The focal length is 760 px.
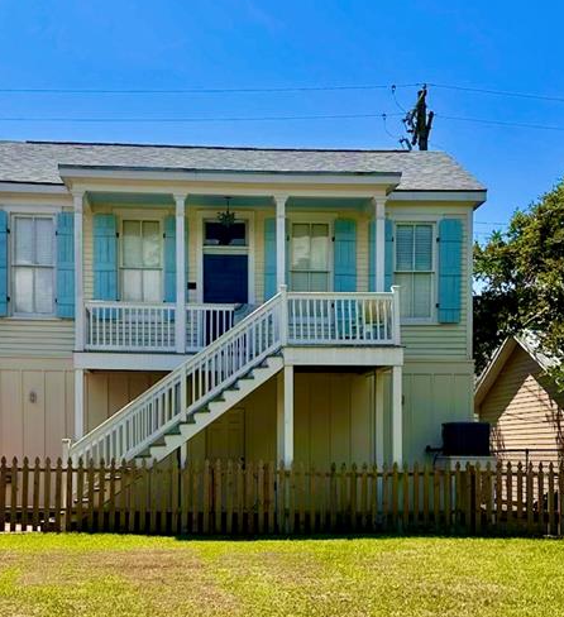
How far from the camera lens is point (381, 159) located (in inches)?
647

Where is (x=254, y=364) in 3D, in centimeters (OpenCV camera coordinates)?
(-44, 90, 1206)

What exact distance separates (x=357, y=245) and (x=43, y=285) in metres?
6.07

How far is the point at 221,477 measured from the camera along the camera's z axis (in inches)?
435

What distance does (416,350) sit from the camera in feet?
49.0

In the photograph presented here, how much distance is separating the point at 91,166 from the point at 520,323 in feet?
40.1

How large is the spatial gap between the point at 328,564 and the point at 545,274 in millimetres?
12951

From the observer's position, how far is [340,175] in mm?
13307

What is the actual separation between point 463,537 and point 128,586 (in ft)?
18.5

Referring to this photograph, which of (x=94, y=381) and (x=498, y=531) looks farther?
(x=94, y=381)

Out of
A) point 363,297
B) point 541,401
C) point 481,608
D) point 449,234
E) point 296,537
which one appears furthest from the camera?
point 541,401

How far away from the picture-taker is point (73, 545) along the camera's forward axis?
375 inches

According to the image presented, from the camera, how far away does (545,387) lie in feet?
60.3

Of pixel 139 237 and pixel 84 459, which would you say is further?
pixel 139 237

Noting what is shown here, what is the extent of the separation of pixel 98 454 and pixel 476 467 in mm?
5777

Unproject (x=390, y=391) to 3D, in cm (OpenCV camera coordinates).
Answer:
(206, 159, 1466)

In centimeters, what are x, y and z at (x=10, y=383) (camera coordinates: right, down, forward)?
(-500, 138, 1366)

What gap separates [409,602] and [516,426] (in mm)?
14442

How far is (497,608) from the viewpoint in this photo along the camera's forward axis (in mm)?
6359

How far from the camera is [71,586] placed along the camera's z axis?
689cm

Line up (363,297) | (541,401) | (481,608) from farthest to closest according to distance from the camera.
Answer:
1. (541,401)
2. (363,297)
3. (481,608)

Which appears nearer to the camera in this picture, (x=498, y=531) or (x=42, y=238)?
(x=498, y=531)

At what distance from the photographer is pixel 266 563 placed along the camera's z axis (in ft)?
27.7
